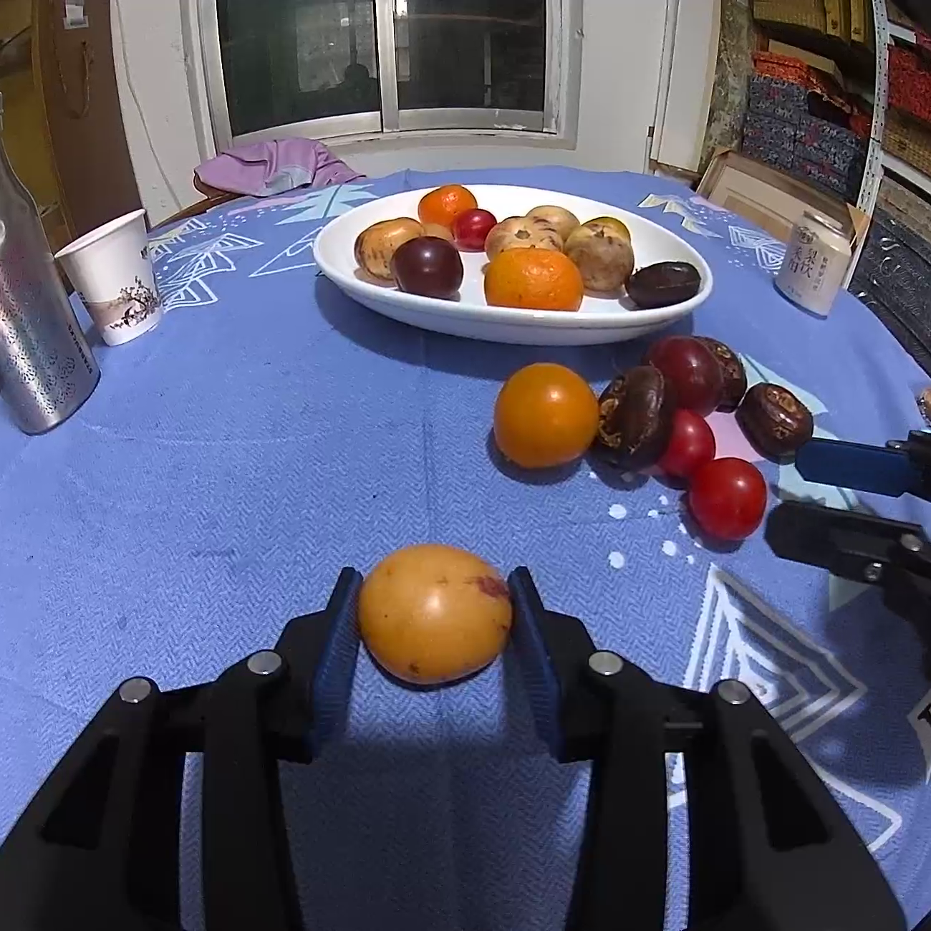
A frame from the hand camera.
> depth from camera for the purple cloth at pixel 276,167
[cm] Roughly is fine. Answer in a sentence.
Seen from the camera, the purple cloth at pixel 276,167 lies at a depth of 81 centimetres.
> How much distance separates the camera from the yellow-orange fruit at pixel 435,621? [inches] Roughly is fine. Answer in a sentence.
In this image, the depth of the yellow-orange fruit at pixel 435,621 is roughly 4 inches.
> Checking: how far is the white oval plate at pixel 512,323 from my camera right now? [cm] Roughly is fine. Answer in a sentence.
Relative to the camera, the white oval plate at pixel 512,323 sits at a depth of 17 centimetres.
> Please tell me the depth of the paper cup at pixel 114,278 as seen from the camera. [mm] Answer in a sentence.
From the viewpoint of this photo, the paper cup at pixel 114,278 is 215 millimetres away.
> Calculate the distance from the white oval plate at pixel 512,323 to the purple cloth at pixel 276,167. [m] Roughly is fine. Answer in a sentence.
The real-world distance between the white oval plate at pixel 512,323 and the purple cloth at pixel 276,167 is approximately 1.01 metres.
